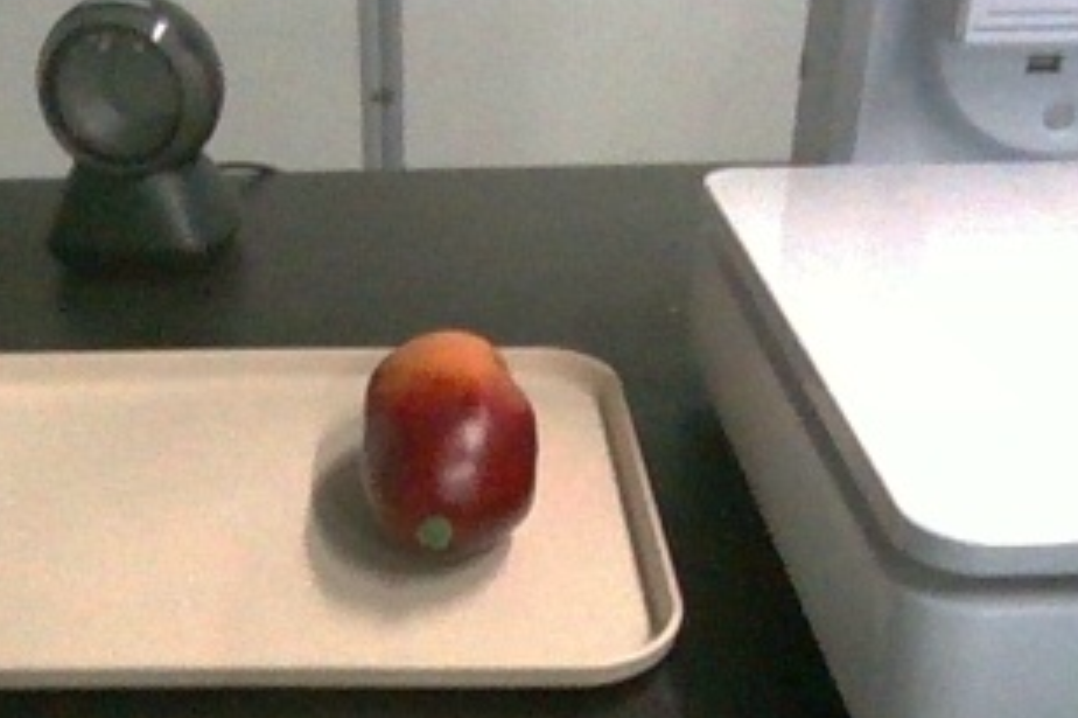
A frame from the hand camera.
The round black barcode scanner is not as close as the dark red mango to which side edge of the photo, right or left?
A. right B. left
A
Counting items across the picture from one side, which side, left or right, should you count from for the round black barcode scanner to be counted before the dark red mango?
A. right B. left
B
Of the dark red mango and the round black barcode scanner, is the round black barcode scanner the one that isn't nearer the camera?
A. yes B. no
A
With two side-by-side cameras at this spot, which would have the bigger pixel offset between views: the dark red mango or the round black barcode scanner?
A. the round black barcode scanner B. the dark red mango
B
